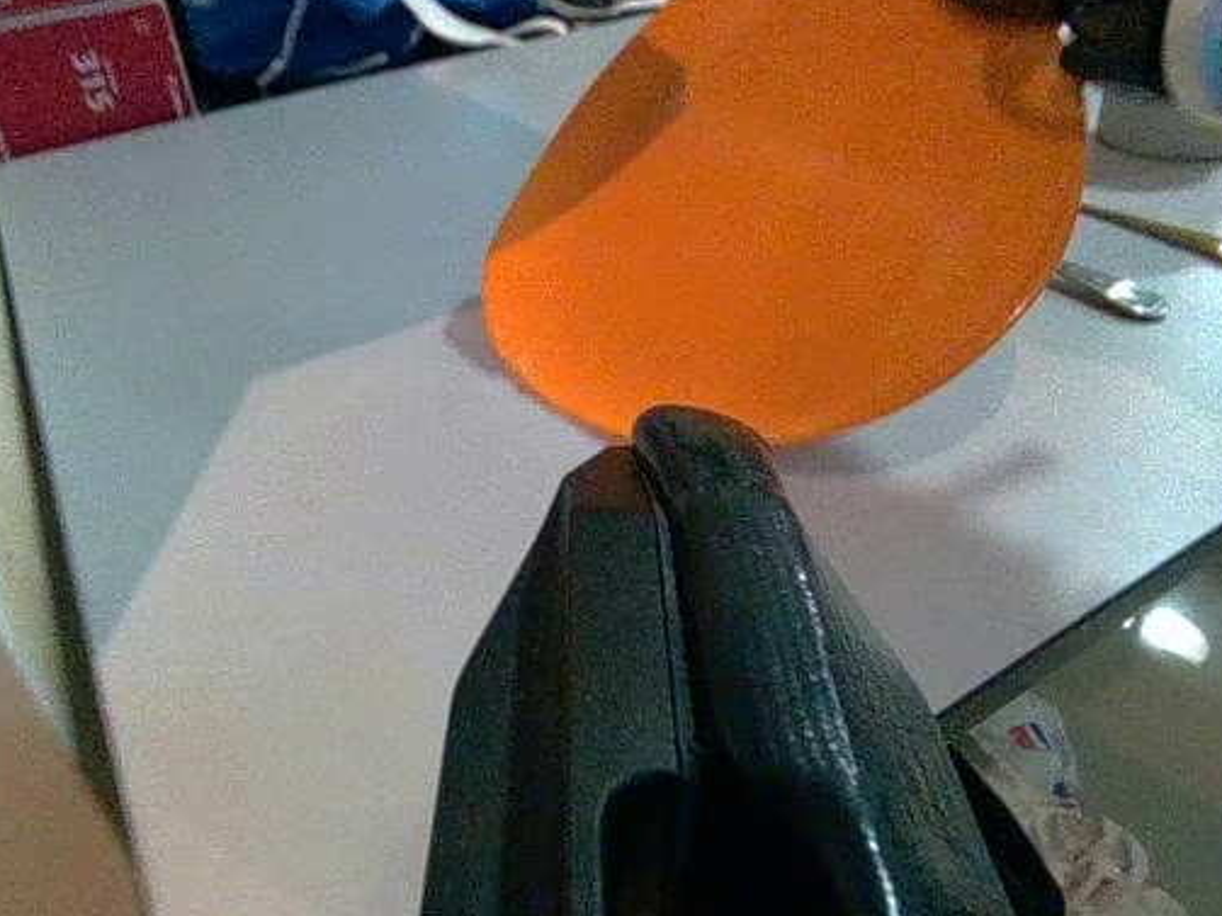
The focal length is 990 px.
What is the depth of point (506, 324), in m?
0.406
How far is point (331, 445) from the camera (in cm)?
35.9
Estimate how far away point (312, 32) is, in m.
0.873
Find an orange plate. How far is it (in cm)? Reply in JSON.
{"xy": [858, 273], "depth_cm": 33.5}
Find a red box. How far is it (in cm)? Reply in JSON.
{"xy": [76, 74], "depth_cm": 72.8}
